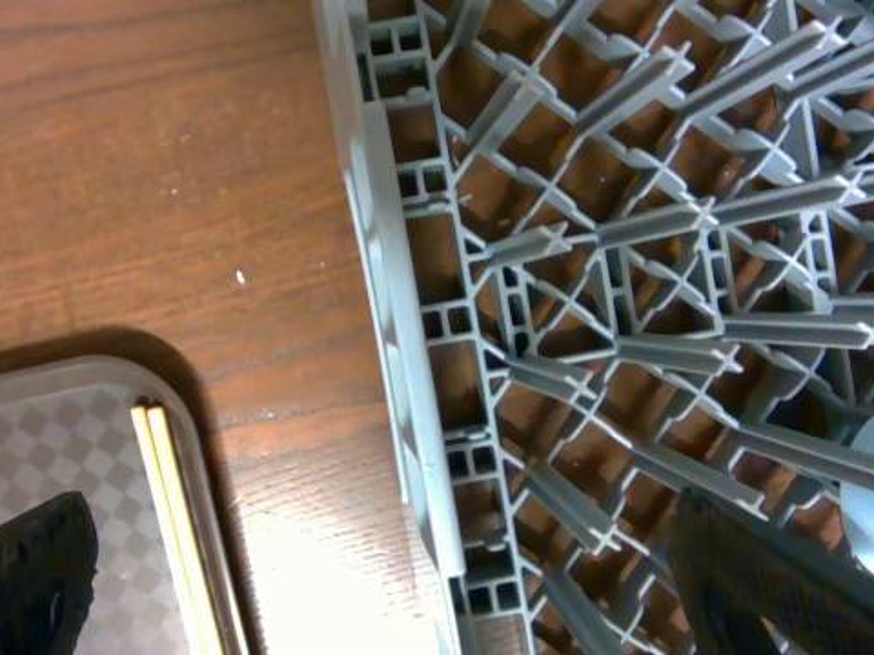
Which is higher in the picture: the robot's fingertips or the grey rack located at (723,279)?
The grey rack located at (723,279) is higher in the picture.
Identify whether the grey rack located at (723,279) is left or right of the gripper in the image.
Confirmed: right.
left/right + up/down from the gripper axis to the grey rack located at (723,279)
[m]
Go 0.169 m right and 0.026 m down.
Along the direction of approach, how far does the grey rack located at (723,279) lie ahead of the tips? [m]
Roughly 0.195 m ahead of the tips.
